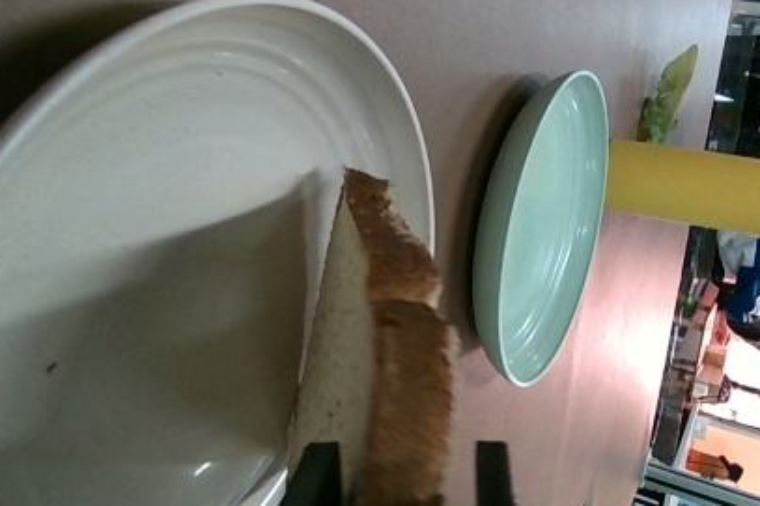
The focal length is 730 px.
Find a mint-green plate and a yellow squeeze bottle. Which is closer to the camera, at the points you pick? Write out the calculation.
Mint-green plate: pixel (534, 228), depth: about 48.9 cm
Yellow squeeze bottle: pixel (703, 185), depth: about 59.9 cm
Comparison: 48.9 < 59.9
Answer: mint-green plate
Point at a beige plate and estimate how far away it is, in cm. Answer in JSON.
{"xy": [75, 297], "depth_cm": 16.8}
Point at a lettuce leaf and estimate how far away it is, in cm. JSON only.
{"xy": [669, 94], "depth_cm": 77.5}
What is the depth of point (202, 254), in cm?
20.8
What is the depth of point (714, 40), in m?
1.206
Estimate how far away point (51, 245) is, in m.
0.158
